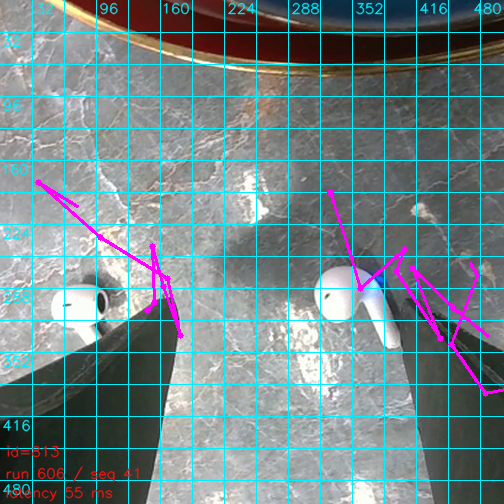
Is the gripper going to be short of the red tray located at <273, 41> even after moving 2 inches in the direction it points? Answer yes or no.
no

